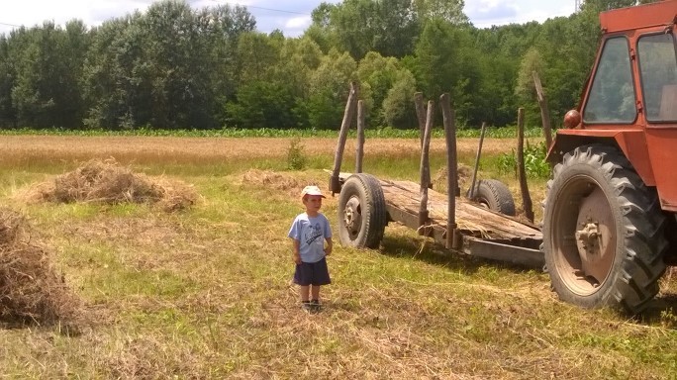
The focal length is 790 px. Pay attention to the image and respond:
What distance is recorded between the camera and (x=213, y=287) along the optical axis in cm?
739

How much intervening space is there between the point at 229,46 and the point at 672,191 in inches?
2799

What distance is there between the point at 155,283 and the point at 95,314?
1.36 m

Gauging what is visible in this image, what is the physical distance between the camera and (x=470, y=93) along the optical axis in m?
65.6

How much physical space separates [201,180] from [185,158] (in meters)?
6.00

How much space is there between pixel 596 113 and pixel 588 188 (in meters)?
0.65

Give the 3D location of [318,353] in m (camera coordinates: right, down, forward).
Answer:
(-0.14, 1.09, 5.24)

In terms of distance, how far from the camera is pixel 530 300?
22.6 ft

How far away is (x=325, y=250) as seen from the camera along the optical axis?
6.70 meters

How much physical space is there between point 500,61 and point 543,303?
6746 centimetres

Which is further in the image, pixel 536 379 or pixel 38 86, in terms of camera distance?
pixel 38 86

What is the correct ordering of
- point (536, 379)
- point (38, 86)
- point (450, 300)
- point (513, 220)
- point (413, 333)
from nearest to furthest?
point (536, 379)
point (413, 333)
point (450, 300)
point (513, 220)
point (38, 86)

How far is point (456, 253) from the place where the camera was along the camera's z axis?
9617mm

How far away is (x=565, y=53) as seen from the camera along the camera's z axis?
6094 centimetres

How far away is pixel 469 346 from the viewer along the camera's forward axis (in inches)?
217

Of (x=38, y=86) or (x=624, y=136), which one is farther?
(x=38, y=86)

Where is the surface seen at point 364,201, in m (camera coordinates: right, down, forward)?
(0.32, 0.14, 9.57)

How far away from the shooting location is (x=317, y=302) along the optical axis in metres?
6.63

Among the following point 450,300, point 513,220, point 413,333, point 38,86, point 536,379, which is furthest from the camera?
point 38,86

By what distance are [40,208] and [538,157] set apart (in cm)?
1224

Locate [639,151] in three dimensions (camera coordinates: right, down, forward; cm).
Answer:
(227, -29, 591)

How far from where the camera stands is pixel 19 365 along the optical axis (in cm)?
482

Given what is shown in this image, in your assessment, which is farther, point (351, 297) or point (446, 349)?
point (351, 297)
